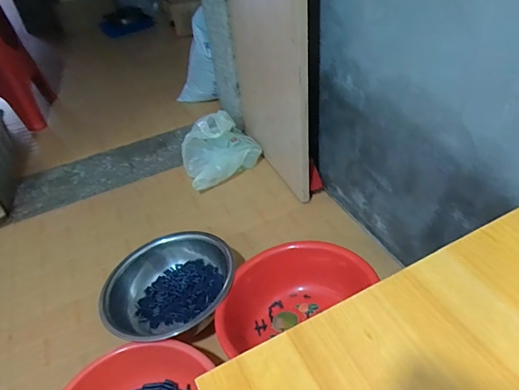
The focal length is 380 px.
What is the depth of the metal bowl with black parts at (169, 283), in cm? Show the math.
Edge pixels: (102, 287), (231, 286)
True size ≈ 32.4 cm
Size in pixels = √((231 - 102)² + (287 - 286)²) = 129 px
Depth = focal length × true size / size in pixels = 380 × 32.4 / 129 = 95.4 cm
